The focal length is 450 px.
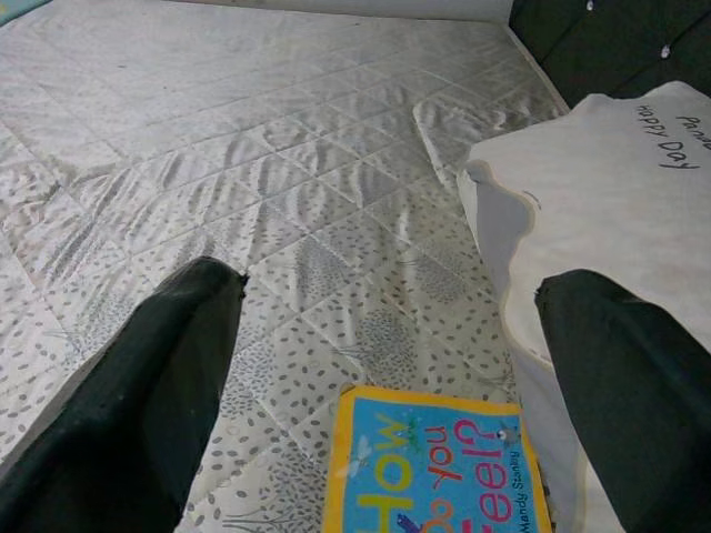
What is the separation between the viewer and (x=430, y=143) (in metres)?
0.773

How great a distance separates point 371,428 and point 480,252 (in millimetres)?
260

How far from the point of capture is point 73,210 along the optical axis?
0.594m

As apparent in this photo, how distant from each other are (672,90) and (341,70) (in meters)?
0.608

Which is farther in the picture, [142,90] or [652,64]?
[142,90]

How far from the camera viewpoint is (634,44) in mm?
709

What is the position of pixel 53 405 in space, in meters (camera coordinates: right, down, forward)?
(-0.038, 0.018, 0.057)

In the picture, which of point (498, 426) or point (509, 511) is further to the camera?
point (498, 426)

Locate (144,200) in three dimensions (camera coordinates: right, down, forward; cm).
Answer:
(-28.7, -8.5, 61.6)

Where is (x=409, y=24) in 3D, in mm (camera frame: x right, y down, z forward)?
(139, -619, 1178)

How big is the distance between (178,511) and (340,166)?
0.662 meters

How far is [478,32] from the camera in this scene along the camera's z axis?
3.805 feet

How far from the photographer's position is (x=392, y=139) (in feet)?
2.547

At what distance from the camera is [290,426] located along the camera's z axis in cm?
40.3

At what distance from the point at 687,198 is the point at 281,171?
500 millimetres

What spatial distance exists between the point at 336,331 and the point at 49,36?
1.014m

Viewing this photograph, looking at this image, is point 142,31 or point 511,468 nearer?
point 511,468

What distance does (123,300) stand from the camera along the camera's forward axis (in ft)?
1.616

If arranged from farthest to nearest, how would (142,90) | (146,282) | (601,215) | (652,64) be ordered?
(142,90)
(652,64)
(146,282)
(601,215)

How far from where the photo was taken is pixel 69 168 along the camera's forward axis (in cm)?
66.0

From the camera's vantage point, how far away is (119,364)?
6.1cm

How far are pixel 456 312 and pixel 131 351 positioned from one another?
47.6 centimetres

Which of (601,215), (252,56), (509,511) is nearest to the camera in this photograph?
(509,511)
